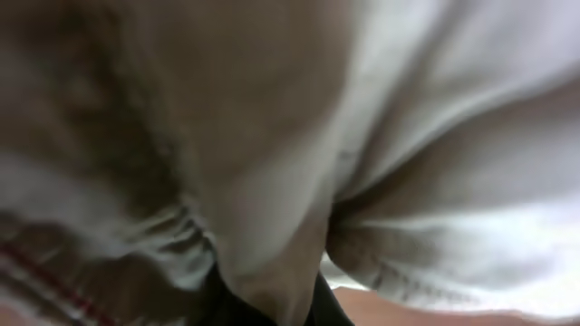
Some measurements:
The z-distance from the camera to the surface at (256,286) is 7 cm.
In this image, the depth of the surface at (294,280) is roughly 7 cm.
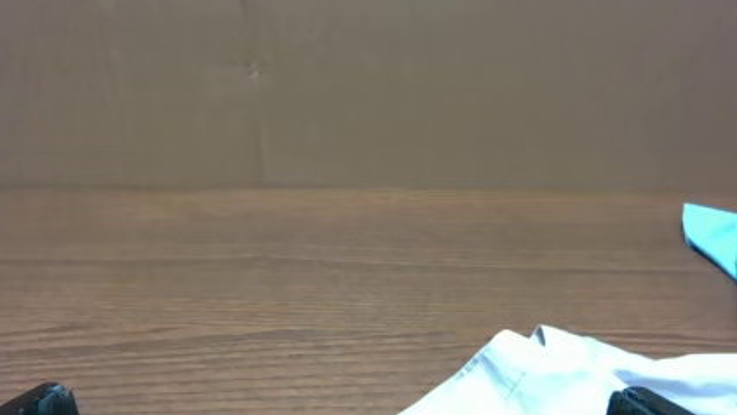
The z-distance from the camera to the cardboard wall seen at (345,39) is 57 cm.
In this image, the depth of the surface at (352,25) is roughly 56 cm.
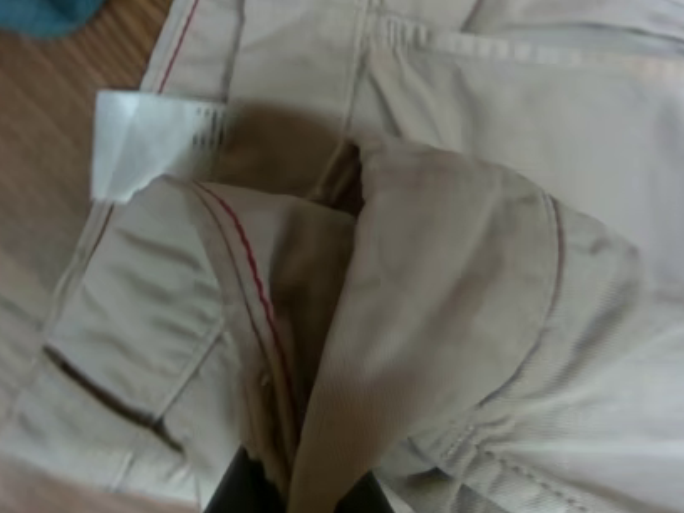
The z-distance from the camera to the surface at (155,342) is 19 cm.
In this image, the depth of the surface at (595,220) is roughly 22 cm.
